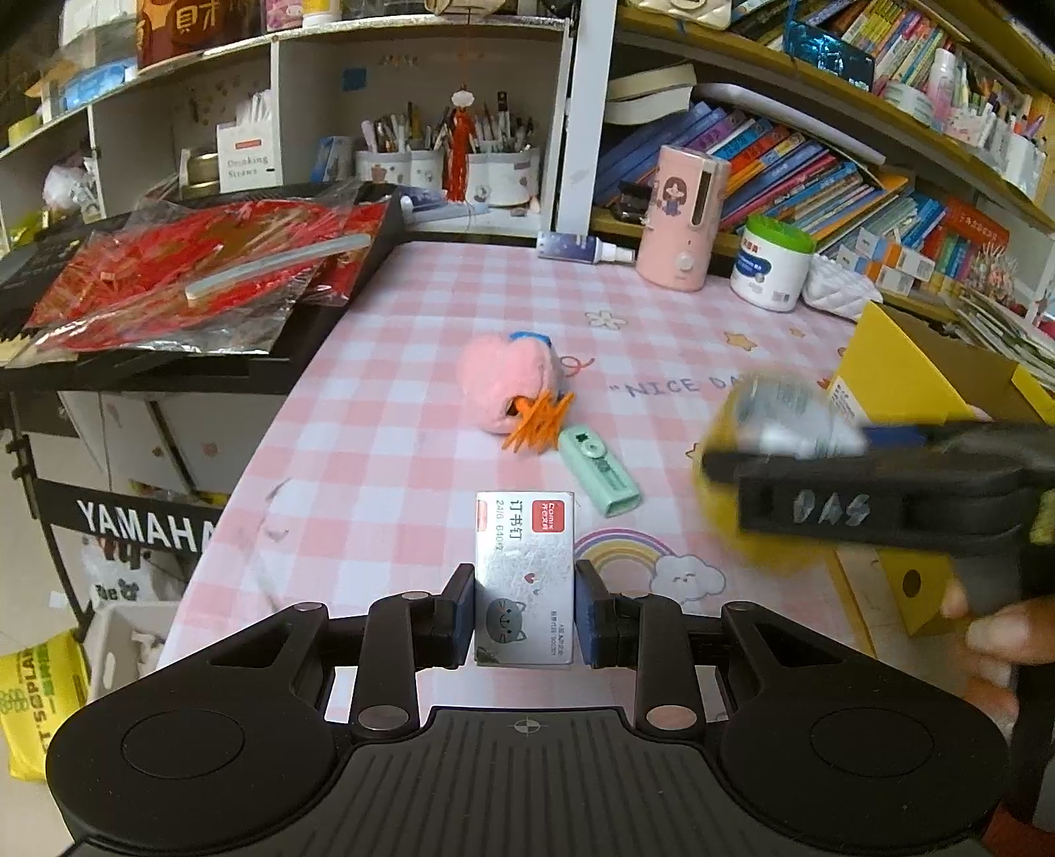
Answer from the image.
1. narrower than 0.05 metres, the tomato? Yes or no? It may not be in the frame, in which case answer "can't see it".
can't see it
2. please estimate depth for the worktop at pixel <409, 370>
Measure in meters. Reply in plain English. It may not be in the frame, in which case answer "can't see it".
Looking through the camera, the worktop at pixel <409, 370> is about 0.366 metres away.
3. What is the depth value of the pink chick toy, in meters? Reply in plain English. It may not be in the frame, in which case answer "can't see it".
From the lens, the pink chick toy is about 0.286 metres away.
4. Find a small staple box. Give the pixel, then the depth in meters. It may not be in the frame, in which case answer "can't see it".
<525, 574>, 0.136 metres
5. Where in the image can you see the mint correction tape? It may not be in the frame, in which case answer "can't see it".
<601, 478>
